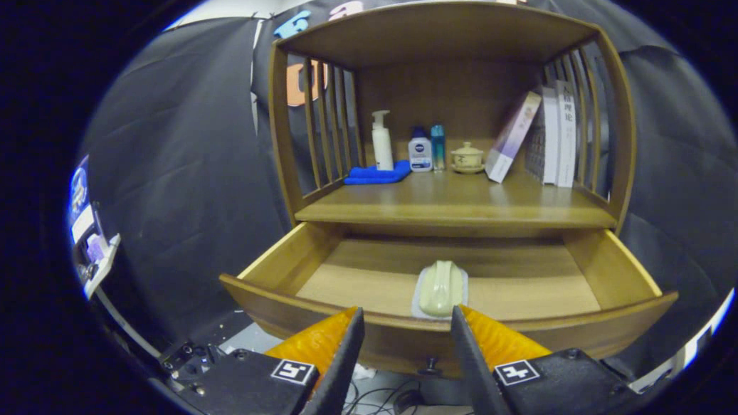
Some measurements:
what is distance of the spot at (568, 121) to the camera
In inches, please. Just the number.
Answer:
11.3
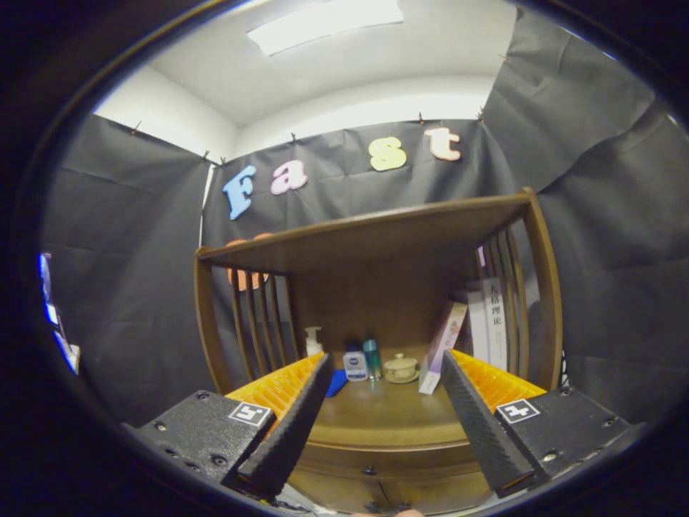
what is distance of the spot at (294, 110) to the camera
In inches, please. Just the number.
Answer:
62.3
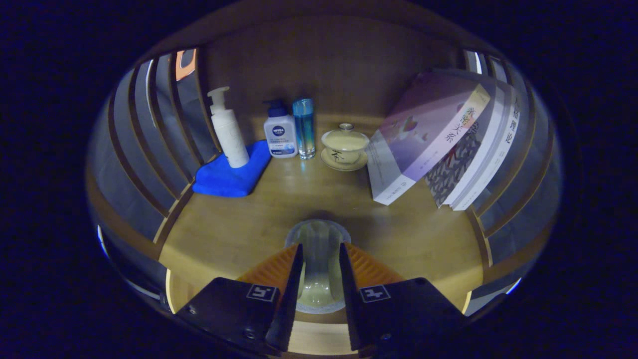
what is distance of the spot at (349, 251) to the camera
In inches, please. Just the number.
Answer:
4.9
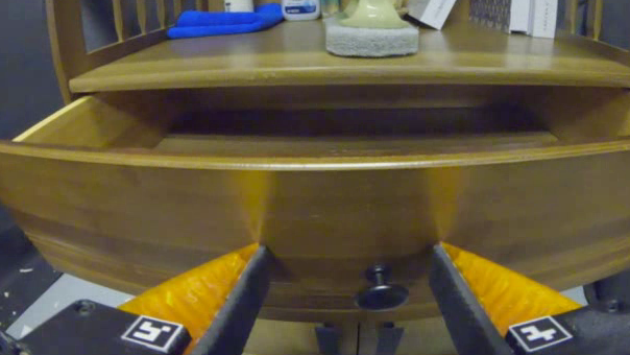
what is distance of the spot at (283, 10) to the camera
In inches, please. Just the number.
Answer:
18.2
